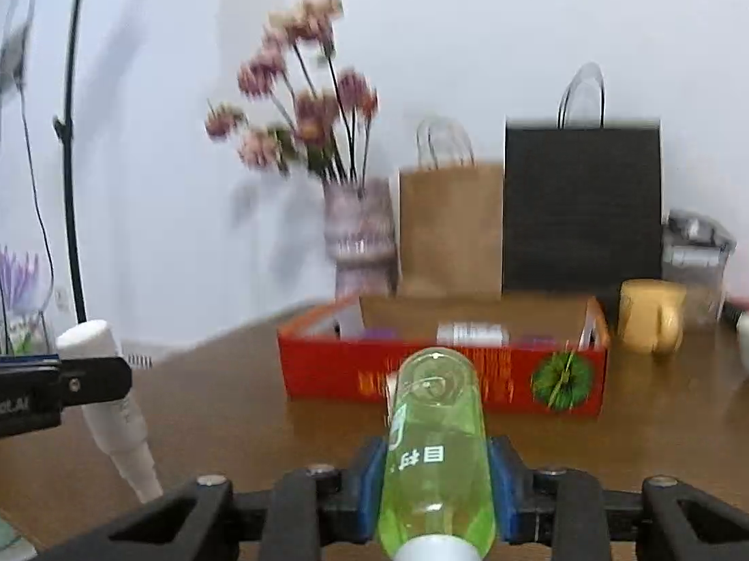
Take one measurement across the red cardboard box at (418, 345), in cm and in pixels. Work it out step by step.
True span ≈ 31.7 cm
Edges: (278, 337), (607, 357)
Apparent span = √((607 − 278)² + (357 − 337)²) = 330 px
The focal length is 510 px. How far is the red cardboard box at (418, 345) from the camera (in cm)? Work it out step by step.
Distance = focal length × true span ÷ apparent span = 510 × 31.7 ÷ 330 = 49.0 cm
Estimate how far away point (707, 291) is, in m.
0.710
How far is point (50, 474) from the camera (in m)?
0.342
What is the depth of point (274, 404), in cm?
50.1
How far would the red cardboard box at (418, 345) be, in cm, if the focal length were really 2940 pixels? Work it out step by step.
Distance = focal length × true span ÷ apparent span = 2940 × 31.7 ÷ 330 = 282.4 cm
